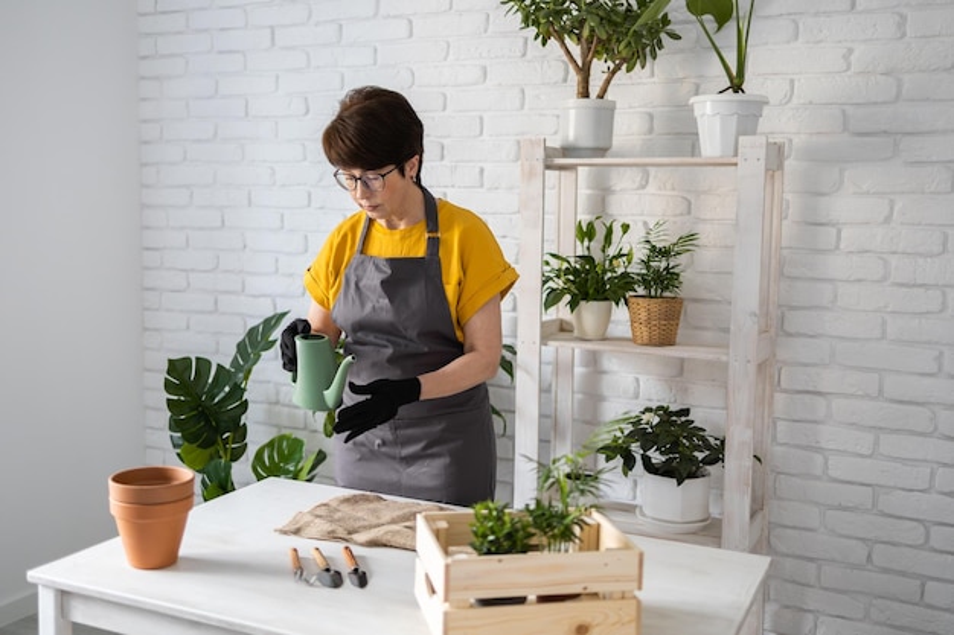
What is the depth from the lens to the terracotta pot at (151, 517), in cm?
154.3
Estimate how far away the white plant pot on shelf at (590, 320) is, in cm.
269.9
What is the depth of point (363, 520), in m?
1.766
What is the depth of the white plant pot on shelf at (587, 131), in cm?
268.8
